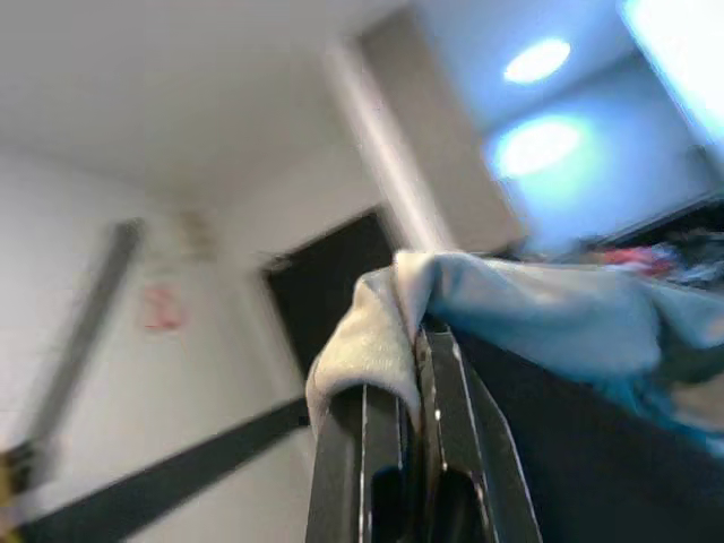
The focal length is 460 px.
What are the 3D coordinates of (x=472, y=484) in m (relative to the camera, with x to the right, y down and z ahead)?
(0.014, 0.028, 0.062)

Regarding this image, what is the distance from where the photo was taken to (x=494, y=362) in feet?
0.33

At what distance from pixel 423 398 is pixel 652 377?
0.08 metres

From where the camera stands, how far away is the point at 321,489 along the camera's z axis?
0.06 m

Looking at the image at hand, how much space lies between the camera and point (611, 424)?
0.09 meters

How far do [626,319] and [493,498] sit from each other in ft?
0.27

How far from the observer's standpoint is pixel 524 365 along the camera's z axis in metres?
0.10

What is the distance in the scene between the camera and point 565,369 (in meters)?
0.11

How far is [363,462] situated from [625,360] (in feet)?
0.28

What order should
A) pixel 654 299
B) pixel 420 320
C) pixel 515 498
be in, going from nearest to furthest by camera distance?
1. pixel 515 498
2. pixel 420 320
3. pixel 654 299

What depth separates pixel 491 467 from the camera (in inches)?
2.54

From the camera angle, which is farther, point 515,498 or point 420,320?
point 420,320

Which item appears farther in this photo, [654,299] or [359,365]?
[654,299]

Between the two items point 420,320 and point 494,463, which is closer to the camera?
point 494,463

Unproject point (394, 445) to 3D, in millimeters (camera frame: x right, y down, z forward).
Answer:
(4, 25, 66)

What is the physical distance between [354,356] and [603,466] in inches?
2.02

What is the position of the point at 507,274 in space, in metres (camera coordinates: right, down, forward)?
(0.036, 0.001, 0.117)

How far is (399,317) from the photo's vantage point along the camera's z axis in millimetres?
92

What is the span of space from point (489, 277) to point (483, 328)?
1.3 centimetres

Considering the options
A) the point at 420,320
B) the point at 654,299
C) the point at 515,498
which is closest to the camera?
the point at 515,498

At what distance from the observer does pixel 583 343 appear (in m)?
0.11

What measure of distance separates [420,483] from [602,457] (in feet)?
0.13

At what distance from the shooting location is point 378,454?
0.07 meters
